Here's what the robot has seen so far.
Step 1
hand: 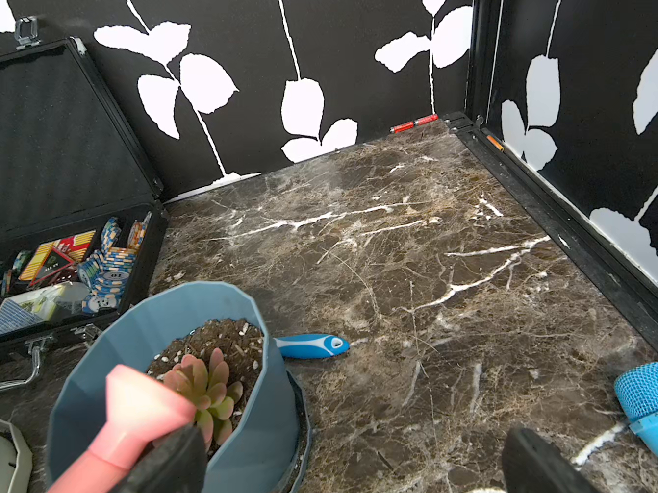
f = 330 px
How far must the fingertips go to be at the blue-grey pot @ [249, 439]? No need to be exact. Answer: The fingertips are 113 millimetres from the blue-grey pot @ [249, 439].
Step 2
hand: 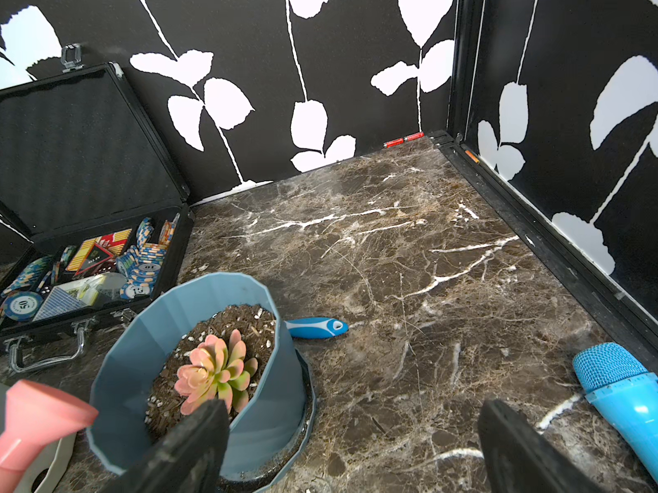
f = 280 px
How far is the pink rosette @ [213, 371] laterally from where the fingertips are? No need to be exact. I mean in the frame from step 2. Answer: Looks like 104 millimetres left.
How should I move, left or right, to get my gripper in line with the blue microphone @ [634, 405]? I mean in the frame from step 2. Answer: Hmm, right.
